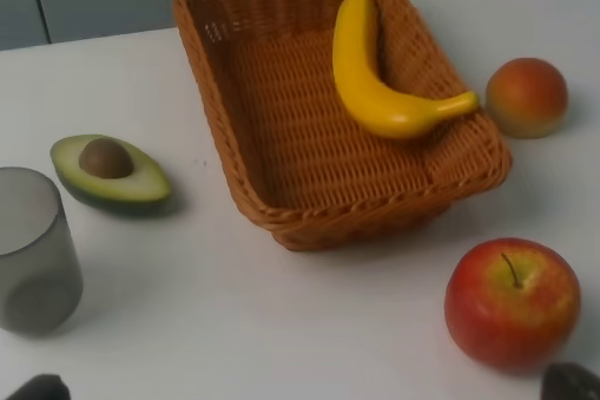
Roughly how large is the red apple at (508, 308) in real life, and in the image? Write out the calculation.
True size ~ 8.1 cm
Opposite edges: (482, 362), (540, 245)
Size in the image = sqrt((540 - 482)**2 + (362 - 245)**2) = 131 px
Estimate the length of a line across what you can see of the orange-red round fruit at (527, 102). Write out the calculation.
True size ~ 6.6 cm
Opposite edges: (527, 58), (527, 138)
Size in the image = 138 - 58 = 80 px
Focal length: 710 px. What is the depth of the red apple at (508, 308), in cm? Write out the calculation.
Distance = focal length * true size / size in the image = 710 * 8.1 / 131 = 43.9 cm
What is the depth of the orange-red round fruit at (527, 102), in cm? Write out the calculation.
Distance = focal length * true size / size in the image = 710 * 6.6 / 80 = 58.6 cm
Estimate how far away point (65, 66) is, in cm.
64.1
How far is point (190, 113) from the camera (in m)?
0.611
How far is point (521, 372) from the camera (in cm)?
46.6
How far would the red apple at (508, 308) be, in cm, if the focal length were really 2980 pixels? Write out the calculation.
Distance = focal length * true size / size in the image = 2980 * 8.1 / 131 = 184.3 cm
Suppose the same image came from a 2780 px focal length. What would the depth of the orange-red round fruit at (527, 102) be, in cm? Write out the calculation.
Distance = focal length * true size / size in the image = 2780 * 6.6 / 80 = 229.3 cm
